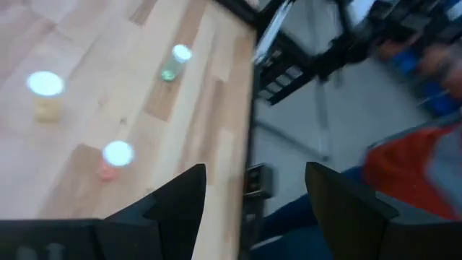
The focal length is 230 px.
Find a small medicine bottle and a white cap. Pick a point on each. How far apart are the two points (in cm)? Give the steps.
Small medicine bottle: at (118, 151), depth ≈ 23.1 cm
White cap: at (45, 84), depth ≈ 21.6 cm
Gap in the image plane ≈ 8.8 cm
Depth gap = 23.1 - 21.6 = 1.5 cm
Total distance = sqrt(gap in the image plane^2 + depth gap^2) = sqrt(8.8^2 + 1.5^2) = 8.9 cm
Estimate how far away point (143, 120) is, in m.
0.33
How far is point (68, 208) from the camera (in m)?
0.24
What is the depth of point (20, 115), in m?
0.25
